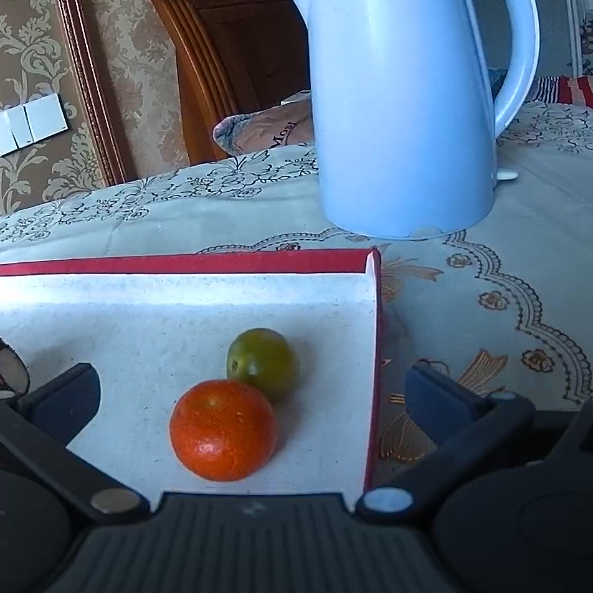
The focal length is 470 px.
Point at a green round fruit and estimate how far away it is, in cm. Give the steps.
Location: (260, 355)
Opposite edges: (231, 343), (297, 379)
Size in the image = sqrt((297 - 231)^2 + (379 - 343)^2) = 75 px
Physical size ≈ 3.4 cm
Distance from the camera = focal length * physical size / size in the image = 470 * 3.4 / 75 = 21.3 cm
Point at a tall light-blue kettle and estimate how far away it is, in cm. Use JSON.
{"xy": [406, 114], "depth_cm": 30.3}
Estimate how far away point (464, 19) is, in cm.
28.1
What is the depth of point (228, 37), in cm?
118.9
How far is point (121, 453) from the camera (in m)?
0.198
